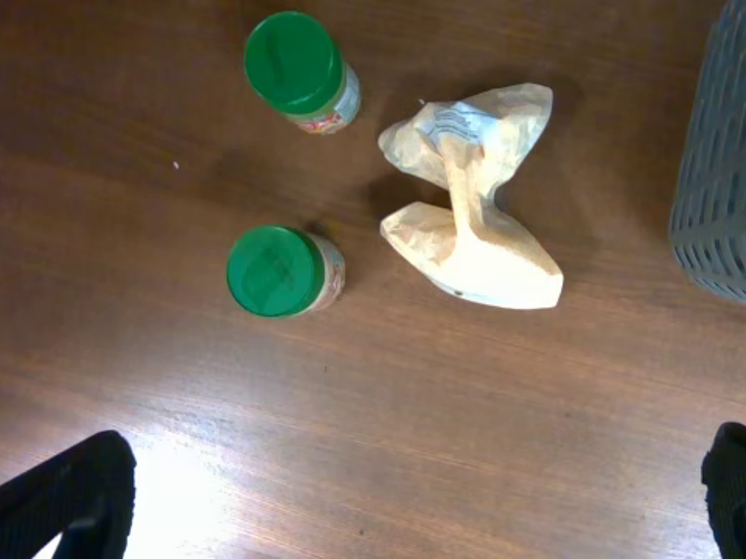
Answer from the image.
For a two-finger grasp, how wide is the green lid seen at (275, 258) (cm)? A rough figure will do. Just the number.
7
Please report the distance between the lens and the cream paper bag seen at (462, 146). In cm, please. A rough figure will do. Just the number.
36
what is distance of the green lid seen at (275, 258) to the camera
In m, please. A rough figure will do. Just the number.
0.35
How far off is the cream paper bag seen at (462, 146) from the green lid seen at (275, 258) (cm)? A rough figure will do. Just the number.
15
